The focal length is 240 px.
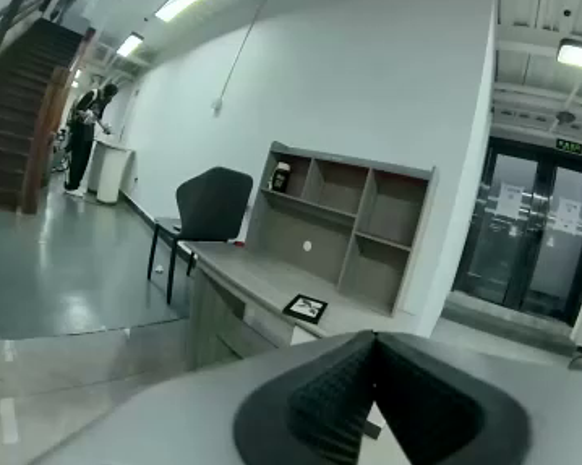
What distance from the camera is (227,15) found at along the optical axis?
2.265 metres

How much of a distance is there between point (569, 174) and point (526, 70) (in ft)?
5.393

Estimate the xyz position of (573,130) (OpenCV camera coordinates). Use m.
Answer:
(3.010, -1.134, 1.335)

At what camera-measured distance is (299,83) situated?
1.383 m

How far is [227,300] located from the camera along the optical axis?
1.342 metres

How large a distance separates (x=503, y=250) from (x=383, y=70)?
276.3 centimetres

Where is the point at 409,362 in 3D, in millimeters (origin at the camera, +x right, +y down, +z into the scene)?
(41, 50, 77)

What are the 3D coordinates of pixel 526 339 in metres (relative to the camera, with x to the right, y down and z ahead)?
(2.610, 1.378, 1.847)

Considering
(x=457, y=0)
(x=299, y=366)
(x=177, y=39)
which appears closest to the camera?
(x=299, y=366)

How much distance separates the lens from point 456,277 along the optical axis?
2672mm

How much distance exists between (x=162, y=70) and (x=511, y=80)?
4.770m

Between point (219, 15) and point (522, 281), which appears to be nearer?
point (522, 281)

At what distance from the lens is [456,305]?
2.543m

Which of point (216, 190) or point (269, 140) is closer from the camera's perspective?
point (216, 190)

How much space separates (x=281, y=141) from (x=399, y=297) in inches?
43.61

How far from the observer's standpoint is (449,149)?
30.85 inches

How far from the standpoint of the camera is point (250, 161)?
63.75 inches

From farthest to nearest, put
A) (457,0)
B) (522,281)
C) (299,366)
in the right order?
(522,281) → (457,0) → (299,366)

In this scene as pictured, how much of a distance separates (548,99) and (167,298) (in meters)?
3.498

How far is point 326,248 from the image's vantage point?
1165 mm

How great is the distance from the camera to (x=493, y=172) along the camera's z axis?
235.4 cm

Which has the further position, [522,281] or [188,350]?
[522,281]

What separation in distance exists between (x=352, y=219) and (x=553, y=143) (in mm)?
3163
